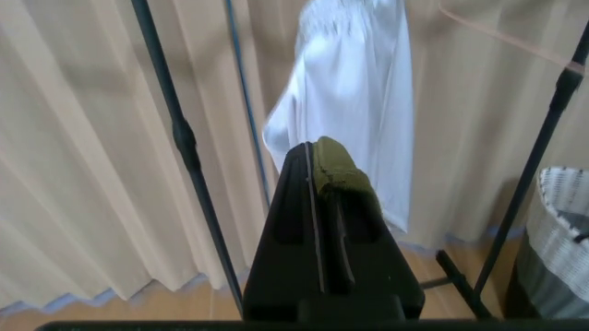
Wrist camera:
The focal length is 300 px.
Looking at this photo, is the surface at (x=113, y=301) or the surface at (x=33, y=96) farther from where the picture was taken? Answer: The surface at (x=113, y=301).
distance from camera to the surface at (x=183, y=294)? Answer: About 114.5 cm.
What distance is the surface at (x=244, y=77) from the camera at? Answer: About 65.9 cm.
